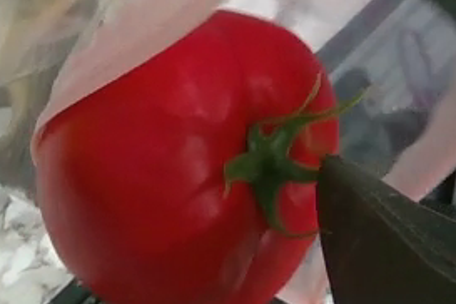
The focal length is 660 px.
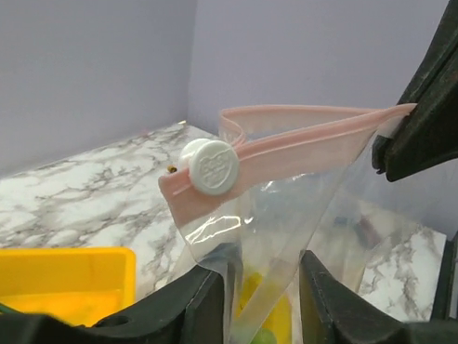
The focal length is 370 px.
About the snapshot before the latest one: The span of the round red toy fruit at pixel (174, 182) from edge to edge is 8.0 cm.
